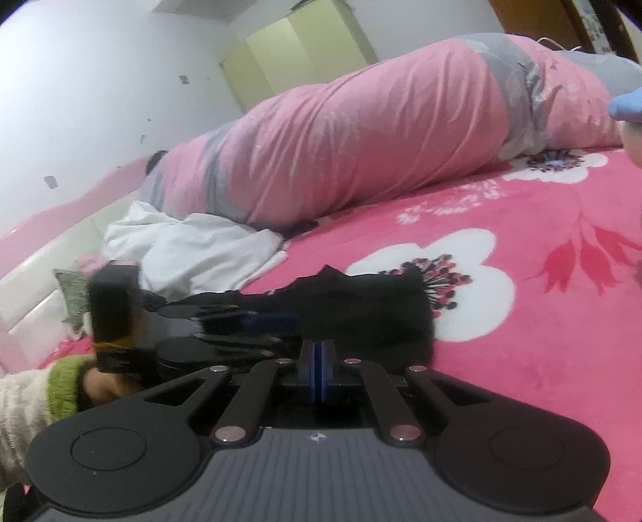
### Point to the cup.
No cup in view, so I can't say.

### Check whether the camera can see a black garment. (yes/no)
yes

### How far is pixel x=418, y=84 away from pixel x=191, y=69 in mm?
The vector from pixel x=418, y=84 to pixel x=191, y=69 has a length of 2104 mm.

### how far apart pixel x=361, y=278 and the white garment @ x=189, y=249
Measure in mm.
From pixel x=361, y=278 to the white garment @ x=189, y=249 it is 429 mm.

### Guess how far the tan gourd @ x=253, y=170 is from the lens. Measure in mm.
The camera can't see the tan gourd from here.

